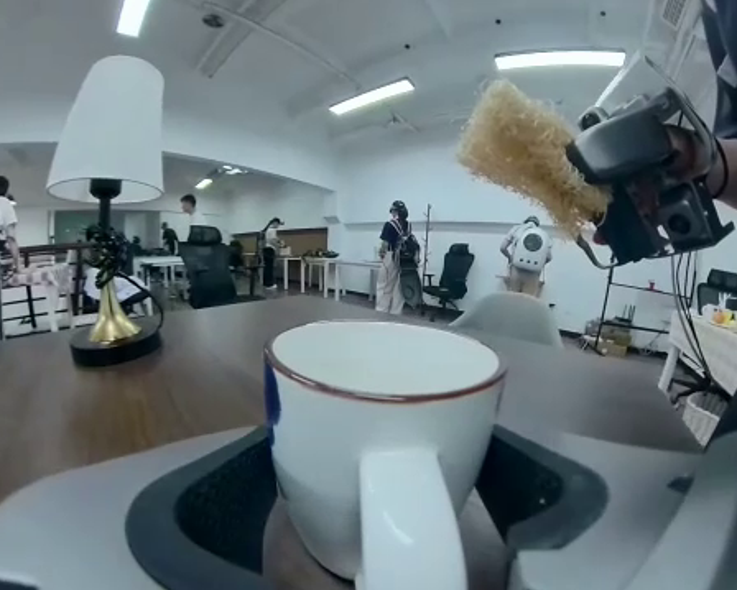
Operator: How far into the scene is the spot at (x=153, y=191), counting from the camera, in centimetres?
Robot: 26 centimetres
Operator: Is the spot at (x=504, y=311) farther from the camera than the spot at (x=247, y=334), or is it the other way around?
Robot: The spot at (x=504, y=311)
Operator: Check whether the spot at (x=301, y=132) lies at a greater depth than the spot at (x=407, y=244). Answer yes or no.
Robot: Yes
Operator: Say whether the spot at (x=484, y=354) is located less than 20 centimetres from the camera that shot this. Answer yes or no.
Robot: Yes
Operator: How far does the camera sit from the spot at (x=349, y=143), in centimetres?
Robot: 466 centimetres
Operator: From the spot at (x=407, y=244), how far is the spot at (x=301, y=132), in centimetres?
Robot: 303 centimetres
